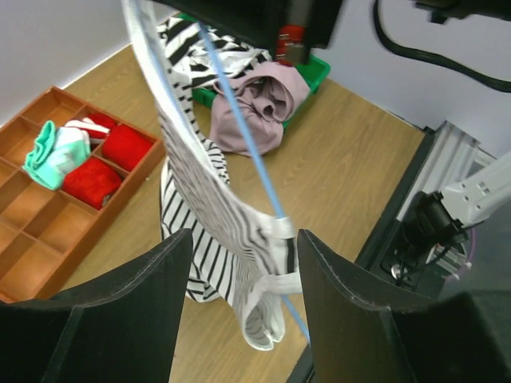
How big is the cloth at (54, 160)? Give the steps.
Physical size ≈ 11.1 cm
Edges: (41, 184), (73, 127)
Size in the image = √((73 - 41)² + (184 - 127)²) = 65 px
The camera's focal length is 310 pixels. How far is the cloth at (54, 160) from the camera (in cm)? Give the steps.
Distance from the camera = focal length × physical size / size in the image = 310 × 11.1 / 65 = 52.9 cm
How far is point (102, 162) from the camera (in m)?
0.554
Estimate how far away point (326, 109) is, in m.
0.732
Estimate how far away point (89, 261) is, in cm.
52.2
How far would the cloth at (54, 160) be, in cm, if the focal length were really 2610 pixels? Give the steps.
Distance from the camera = focal length × physical size / size in the image = 2610 × 11.1 / 65 = 445.7 cm
